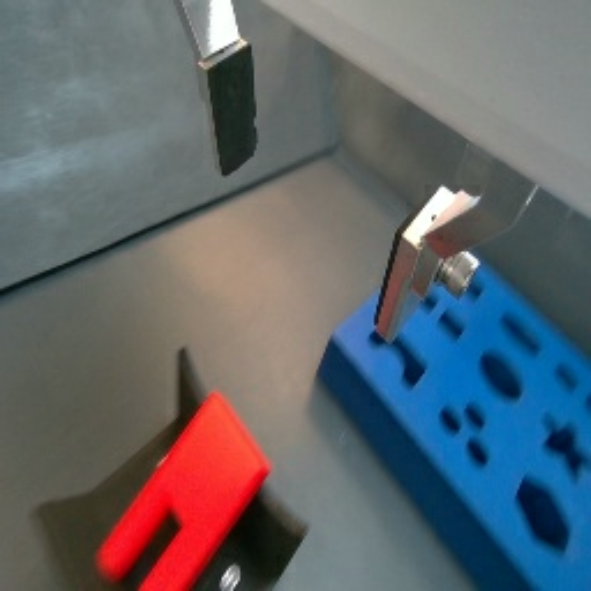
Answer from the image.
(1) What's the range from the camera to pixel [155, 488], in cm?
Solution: 21.8 cm from the camera.
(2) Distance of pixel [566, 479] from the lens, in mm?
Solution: Approximately 296 mm.
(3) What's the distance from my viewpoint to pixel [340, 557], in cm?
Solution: Estimated at 27.1 cm.
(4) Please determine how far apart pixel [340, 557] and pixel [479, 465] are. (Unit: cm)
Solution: Roughly 12.9 cm in a straight line.
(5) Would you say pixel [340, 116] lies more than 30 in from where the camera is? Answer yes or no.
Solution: No
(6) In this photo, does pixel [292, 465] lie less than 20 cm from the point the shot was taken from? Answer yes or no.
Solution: No
